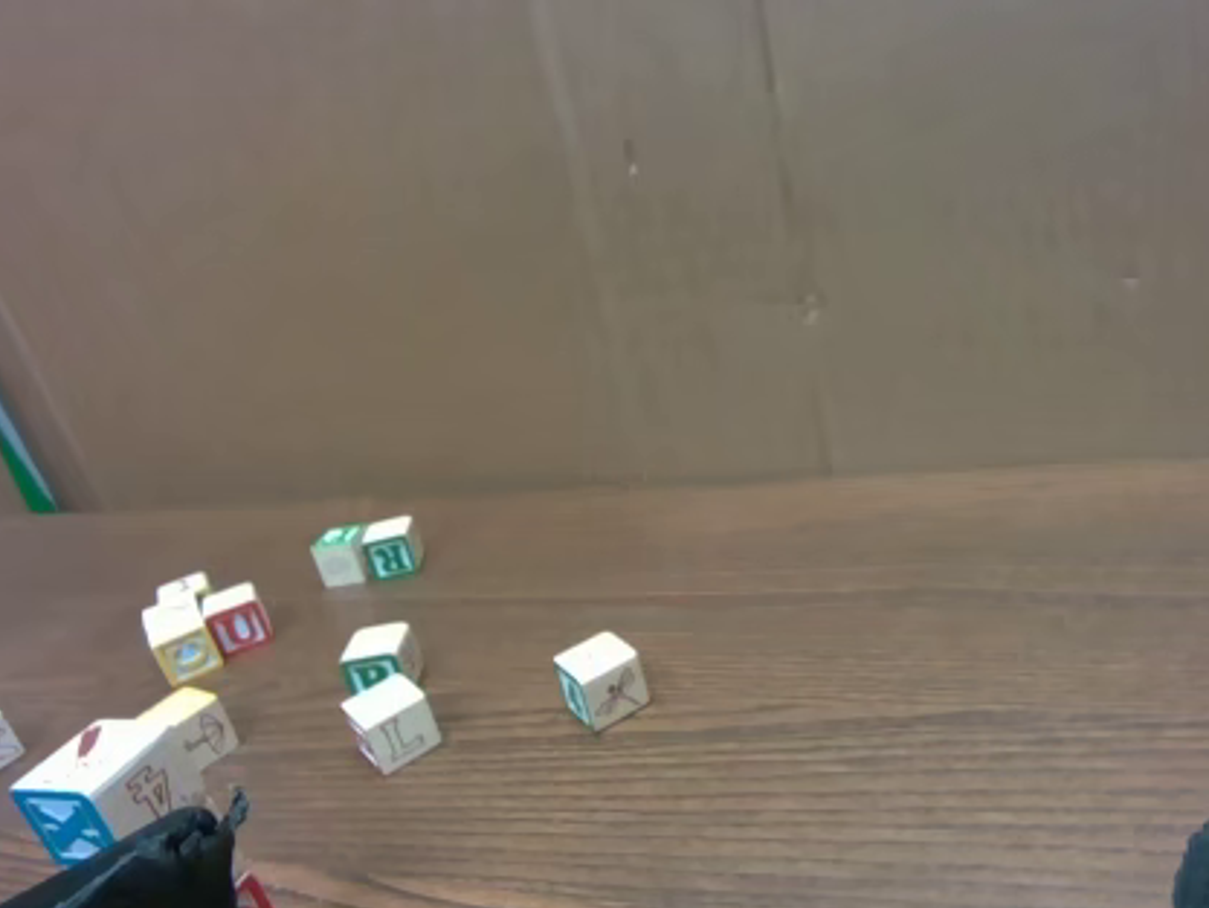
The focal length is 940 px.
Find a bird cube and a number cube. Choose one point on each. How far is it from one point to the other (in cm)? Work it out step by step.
Bird cube: pixel (601, 668), depth ~ 42.5 cm
Number cube: pixel (381, 654), depth ~ 47.5 cm
Difference across the image ~ 11.9 cm
Depth difference = 47.5 - 42.5 = 5.0 cm
Straight-line distance = sqrt(difference across the image**2 + depth difference**2) = sqrt(11.9**2 + 5.0**2) = 12.9 cm
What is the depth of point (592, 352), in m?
0.671
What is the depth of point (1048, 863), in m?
0.318
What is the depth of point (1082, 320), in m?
0.556
